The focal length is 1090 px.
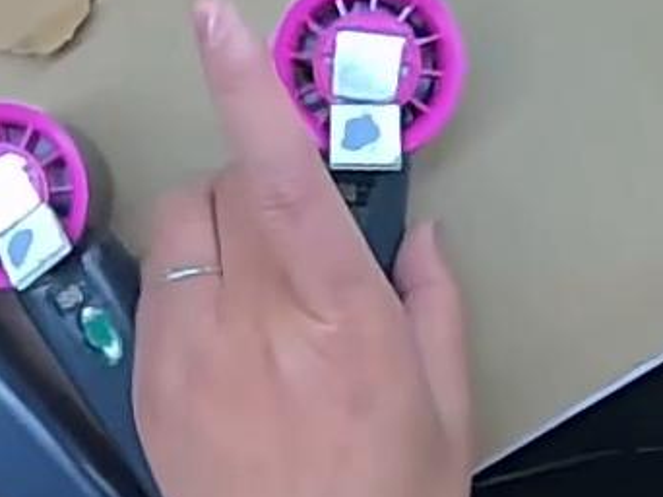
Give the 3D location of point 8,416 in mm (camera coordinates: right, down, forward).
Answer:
(-104, 54, 349)

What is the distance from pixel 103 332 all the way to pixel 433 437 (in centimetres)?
11.6

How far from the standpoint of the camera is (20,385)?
354 millimetres

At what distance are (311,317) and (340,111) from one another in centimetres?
7.9

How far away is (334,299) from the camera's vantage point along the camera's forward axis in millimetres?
271

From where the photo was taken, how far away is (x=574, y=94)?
15.22 inches

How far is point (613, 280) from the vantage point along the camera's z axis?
38.8 cm

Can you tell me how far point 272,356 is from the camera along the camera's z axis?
27.8cm

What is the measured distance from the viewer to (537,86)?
1.274ft

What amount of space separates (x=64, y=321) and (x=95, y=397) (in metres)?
0.026

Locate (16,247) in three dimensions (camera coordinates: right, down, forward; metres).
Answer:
(-0.095, 0.000, 0.323)

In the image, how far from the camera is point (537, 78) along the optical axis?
0.388 meters

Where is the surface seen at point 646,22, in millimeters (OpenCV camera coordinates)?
(108, -78, 381)

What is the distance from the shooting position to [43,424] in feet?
1.150

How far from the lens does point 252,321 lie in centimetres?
28.4
